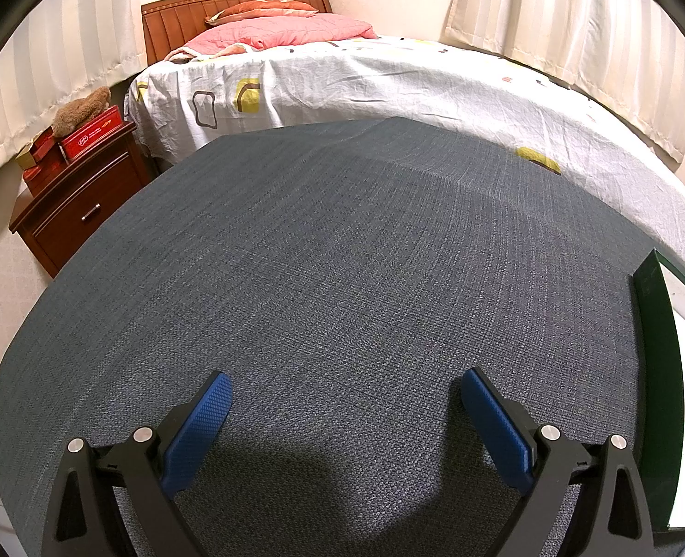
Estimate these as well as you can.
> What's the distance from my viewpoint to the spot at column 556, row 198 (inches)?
The camera is 8.9 in from the spot at column 556, row 198.
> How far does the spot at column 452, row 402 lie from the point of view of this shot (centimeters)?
Maybe 10.5 cm.
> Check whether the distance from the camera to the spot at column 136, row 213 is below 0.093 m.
No
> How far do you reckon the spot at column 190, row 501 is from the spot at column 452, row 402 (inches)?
Around 4.6 in, point to point.
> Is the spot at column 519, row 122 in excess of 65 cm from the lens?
No
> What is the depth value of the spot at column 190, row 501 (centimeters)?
The spot at column 190, row 501 sits about 7.3 cm away.
